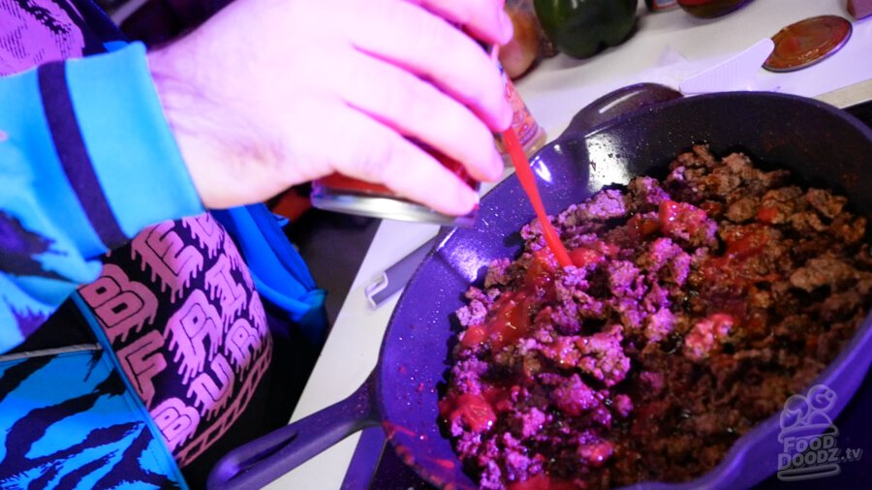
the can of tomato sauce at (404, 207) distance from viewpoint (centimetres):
39.8
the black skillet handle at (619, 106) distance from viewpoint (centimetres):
66.6
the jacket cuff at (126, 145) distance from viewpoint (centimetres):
38.1
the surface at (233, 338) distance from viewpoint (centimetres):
70.2
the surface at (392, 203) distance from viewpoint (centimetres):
39.8
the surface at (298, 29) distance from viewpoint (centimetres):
37.5
